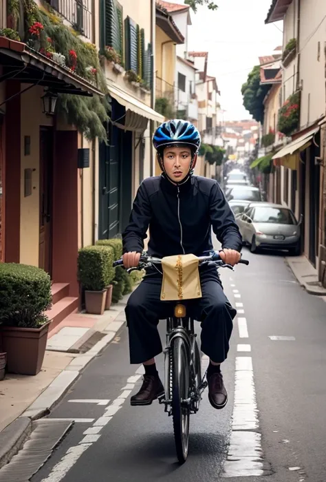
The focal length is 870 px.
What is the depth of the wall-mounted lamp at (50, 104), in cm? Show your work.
Edges: (50, 91), (46, 115)
True span: about 30.8 cm
Span in pixels = sqrt((50 - 46)^2 + (115 - 91)^2) = 24 px
Depth = focal length * true span / span in pixels = 870 * 30.8 / 24 = 1116.5 cm
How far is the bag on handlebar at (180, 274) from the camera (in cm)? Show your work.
Edges: (180, 254), (180, 300)
True span: about 29.8 cm
Span in pixels = 300 - 254 = 46 px
Depth = focal length * true span / span in pixels = 870 * 29.8 / 46 = 563.6 cm
